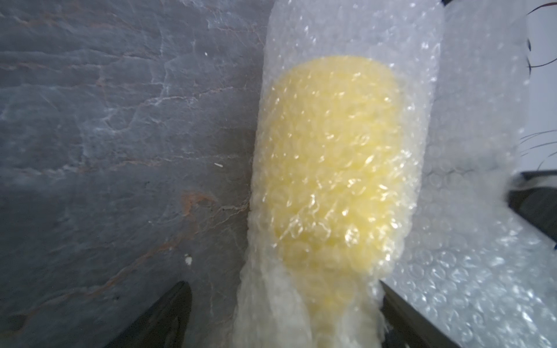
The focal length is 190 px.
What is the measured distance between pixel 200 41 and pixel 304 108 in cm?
8.9

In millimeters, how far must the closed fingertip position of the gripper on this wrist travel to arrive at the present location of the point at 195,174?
68

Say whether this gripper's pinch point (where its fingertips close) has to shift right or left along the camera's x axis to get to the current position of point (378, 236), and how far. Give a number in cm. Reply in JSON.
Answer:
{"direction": "right", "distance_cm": 3.8}

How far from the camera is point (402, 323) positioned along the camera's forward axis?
68mm

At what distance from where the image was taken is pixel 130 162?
9.0 centimetres

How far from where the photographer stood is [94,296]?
75 millimetres

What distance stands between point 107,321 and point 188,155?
0.241ft

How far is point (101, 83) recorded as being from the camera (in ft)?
0.29

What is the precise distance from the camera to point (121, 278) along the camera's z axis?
0.08 m

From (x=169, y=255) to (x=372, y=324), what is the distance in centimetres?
9.1

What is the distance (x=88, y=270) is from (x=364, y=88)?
12.6cm

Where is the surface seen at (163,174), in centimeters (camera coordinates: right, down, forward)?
(-5.7, 0.0, 9.8)

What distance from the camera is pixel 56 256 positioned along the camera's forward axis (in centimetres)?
7.1

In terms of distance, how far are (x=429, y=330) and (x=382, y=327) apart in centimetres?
2.3

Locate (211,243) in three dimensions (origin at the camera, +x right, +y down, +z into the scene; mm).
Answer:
(-36, 35, 106)

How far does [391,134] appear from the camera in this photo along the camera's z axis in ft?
0.24

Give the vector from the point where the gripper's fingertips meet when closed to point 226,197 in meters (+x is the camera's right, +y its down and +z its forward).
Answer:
(-0.030, -0.037, 0.020)

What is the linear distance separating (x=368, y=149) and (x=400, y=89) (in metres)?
0.03

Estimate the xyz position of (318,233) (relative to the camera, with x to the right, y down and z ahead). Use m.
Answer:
(0.016, 0.021, 0.075)

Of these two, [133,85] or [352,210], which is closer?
[352,210]

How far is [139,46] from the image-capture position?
0.10 metres

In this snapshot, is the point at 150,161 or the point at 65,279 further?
the point at 150,161

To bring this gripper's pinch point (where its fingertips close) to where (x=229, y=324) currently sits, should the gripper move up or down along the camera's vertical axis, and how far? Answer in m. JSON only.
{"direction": "down", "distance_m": 0.025}

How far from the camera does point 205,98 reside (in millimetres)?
118

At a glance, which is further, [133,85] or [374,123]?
[133,85]
